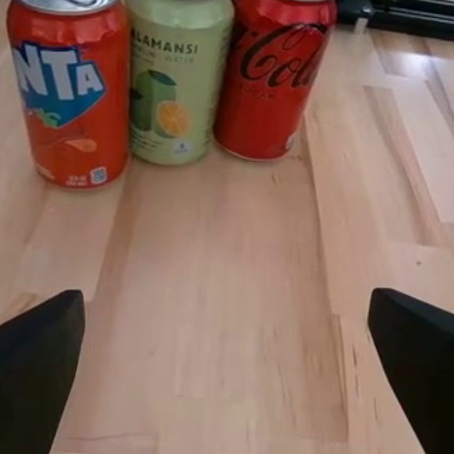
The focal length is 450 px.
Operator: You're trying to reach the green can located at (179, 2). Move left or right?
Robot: left
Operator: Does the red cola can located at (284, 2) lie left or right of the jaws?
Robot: right
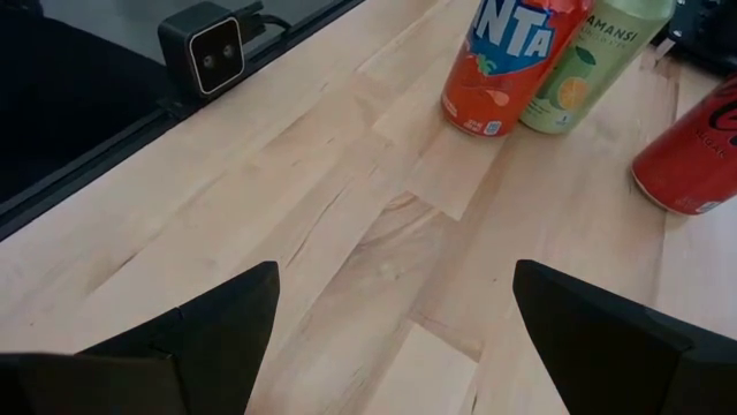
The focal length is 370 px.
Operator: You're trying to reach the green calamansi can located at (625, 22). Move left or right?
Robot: right
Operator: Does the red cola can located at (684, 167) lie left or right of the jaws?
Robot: right
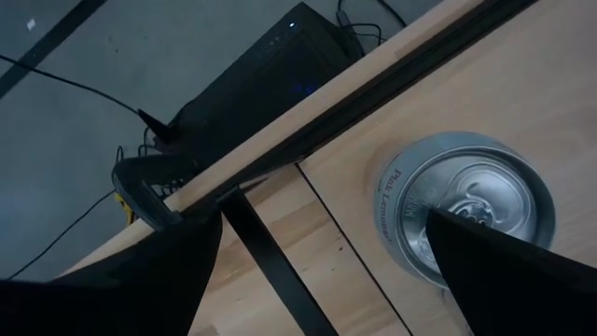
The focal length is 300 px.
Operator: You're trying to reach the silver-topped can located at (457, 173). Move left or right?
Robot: right
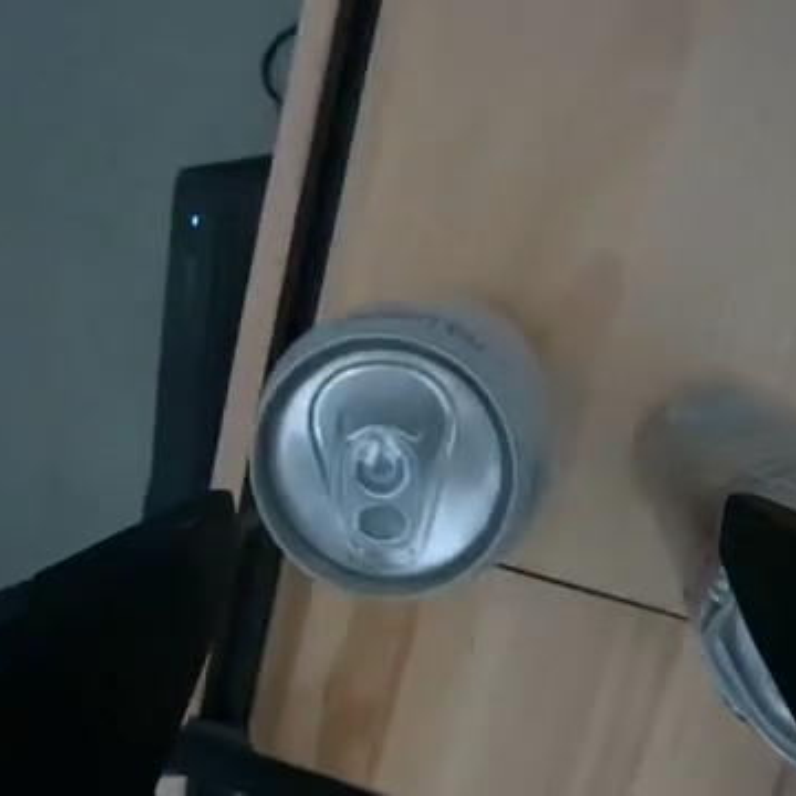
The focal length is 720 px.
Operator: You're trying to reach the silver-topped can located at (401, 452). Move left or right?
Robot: left
